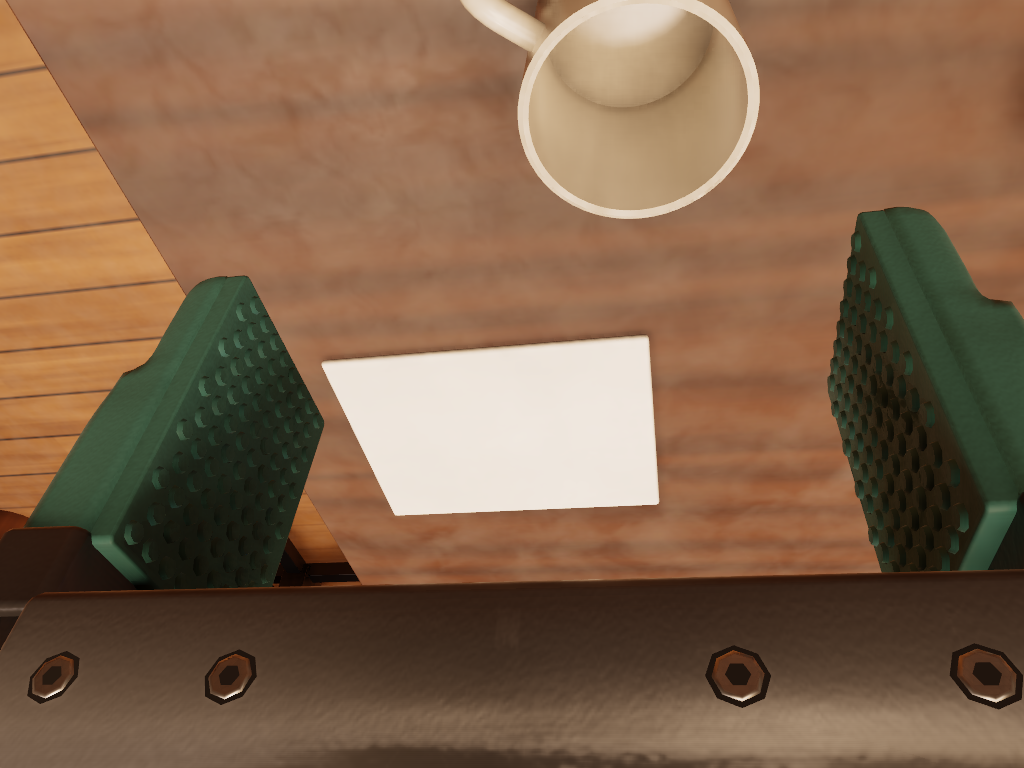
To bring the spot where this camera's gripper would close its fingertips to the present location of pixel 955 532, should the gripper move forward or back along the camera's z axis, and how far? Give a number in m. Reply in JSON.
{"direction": "back", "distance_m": 0.050}

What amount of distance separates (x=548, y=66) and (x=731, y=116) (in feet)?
0.31

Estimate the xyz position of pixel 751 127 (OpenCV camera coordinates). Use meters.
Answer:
(0.088, -0.095, 0.279)

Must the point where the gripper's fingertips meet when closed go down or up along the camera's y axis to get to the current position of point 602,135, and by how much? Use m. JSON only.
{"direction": "up", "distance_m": 0.105}

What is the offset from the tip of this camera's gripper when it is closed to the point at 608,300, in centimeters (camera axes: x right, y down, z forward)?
(5.3, -4.2, 33.2)

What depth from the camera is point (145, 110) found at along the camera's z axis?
39.4cm

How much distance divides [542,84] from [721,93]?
7.6cm

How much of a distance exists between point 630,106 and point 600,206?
88 mm

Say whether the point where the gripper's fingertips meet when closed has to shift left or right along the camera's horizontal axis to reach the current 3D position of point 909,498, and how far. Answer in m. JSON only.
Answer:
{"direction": "right", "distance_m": 0.044}

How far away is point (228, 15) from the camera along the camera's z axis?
0.36 meters

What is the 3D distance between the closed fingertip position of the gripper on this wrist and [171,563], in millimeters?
68

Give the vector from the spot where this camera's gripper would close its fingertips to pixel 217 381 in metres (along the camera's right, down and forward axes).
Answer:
(-0.051, 0.008, -0.016)

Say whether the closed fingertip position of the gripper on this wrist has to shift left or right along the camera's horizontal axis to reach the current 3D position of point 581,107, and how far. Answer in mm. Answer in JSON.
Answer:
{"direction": "right", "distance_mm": 27}

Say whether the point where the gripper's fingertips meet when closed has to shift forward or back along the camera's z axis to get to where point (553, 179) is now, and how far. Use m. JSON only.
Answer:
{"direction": "forward", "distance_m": 0.171}

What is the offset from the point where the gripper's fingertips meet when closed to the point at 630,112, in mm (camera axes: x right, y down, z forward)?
(51, -122, 233)

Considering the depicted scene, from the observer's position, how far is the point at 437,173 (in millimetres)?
409

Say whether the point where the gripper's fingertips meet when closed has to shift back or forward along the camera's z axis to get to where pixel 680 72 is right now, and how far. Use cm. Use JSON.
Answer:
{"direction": "forward", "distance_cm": 22.4}

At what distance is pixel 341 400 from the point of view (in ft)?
1.76

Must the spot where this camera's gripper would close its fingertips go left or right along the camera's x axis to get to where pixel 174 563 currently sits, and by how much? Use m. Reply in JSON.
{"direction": "left", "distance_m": 0.051}

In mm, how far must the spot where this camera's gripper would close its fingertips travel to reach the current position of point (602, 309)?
343
